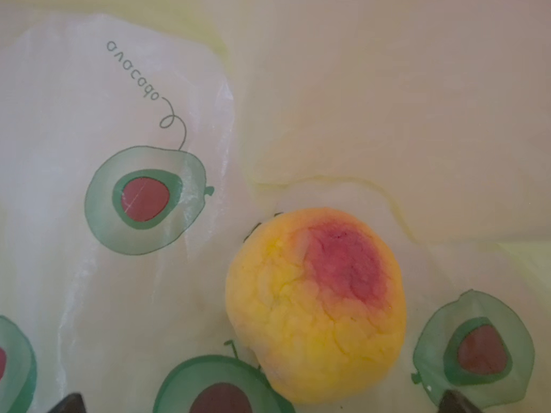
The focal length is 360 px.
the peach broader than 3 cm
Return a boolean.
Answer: True
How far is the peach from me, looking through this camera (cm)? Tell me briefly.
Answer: About 10.6 cm from the camera.
